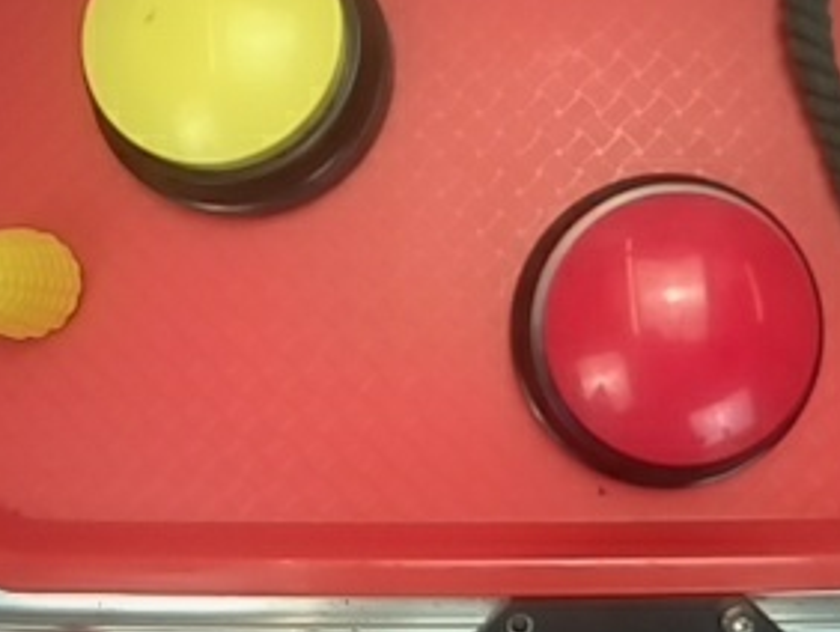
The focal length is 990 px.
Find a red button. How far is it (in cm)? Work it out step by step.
Position in the image: (665, 332)
Endpoints: (531, 399), (805, 262)
Apparent size = √((805 - 531)² + (399 - 262)²) = 306 px
True size ≈ 8.1 cm
Depth = focal length × true size / apparent size = 990 × 8.1 / 306 = 26.2 cm
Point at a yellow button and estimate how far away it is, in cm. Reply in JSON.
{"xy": [221, 46], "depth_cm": 25.0}
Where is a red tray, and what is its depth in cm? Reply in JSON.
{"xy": [537, 502], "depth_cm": 28.0}
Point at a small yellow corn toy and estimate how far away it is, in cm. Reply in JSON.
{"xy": [4, 287], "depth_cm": 24.8}
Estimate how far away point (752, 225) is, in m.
0.257
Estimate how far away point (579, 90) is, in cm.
28.6
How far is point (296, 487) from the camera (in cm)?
27.8
